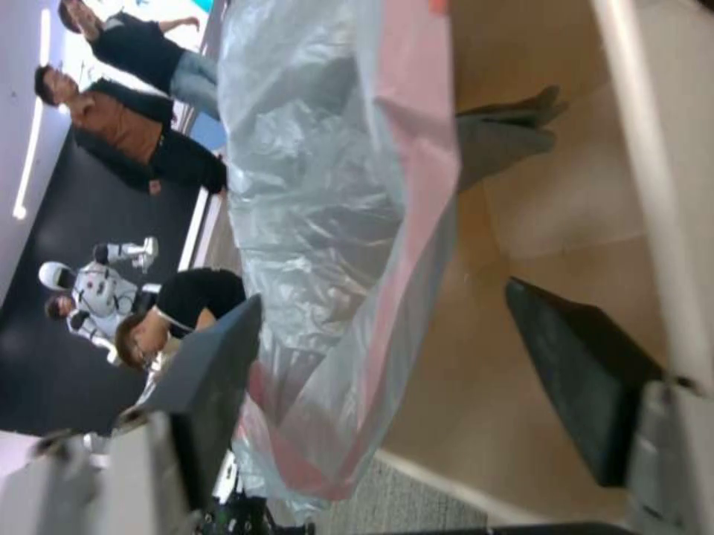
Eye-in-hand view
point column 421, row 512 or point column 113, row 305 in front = point column 421, row 512
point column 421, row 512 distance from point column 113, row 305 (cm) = 243
